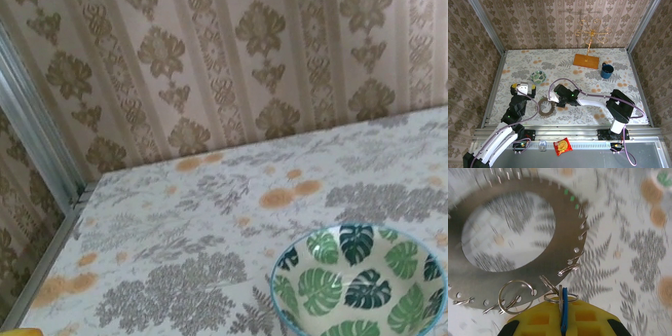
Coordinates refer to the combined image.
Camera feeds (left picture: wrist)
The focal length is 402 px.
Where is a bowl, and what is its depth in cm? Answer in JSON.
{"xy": [360, 283], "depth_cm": 33.8}
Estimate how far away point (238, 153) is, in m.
0.603
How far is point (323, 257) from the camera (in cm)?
34.1
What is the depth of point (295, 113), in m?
0.609
